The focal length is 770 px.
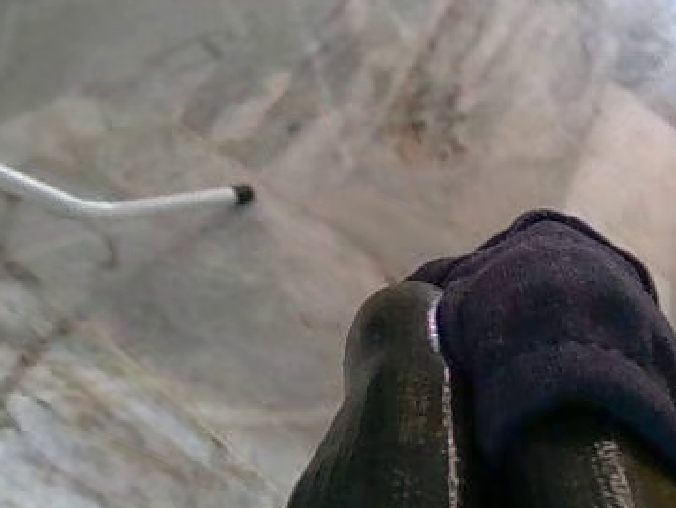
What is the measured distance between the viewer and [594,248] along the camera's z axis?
0.259 ft

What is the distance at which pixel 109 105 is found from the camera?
4.046ft

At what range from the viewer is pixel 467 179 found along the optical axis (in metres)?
1.060

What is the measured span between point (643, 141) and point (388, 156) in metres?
0.370

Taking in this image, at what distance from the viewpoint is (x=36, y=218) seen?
1.095 m

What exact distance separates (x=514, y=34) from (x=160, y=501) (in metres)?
0.891

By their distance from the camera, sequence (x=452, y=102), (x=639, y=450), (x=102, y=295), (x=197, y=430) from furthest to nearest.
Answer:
1. (x=452, y=102)
2. (x=102, y=295)
3. (x=197, y=430)
4. (x=639, y=450)

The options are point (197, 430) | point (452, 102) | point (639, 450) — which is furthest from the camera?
point (452, 102)

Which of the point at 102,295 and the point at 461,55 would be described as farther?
the point at 461,55

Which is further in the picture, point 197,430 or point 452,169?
point 452,169

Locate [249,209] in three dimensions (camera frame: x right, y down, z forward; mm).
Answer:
(-116, -60, 1066)

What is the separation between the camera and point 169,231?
3.466ft

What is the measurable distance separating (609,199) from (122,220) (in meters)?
0.633

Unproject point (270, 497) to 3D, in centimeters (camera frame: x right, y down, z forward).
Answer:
(-7.0, 26.1, 81.9)

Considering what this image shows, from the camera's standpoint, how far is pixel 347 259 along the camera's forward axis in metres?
0.996

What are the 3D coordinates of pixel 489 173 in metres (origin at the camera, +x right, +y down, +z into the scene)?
(0.215, -0.112, 1.061)

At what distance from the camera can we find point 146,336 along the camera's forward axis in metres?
0.956

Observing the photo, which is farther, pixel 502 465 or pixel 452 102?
pixel 452 102

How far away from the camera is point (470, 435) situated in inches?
2.53

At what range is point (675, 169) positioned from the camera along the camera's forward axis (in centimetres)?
103.3
